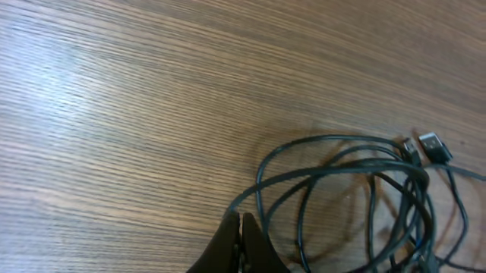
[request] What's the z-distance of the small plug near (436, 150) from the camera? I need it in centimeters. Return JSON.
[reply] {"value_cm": 21.3}
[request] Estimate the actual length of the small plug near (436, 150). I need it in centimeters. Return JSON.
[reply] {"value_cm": 3.2}
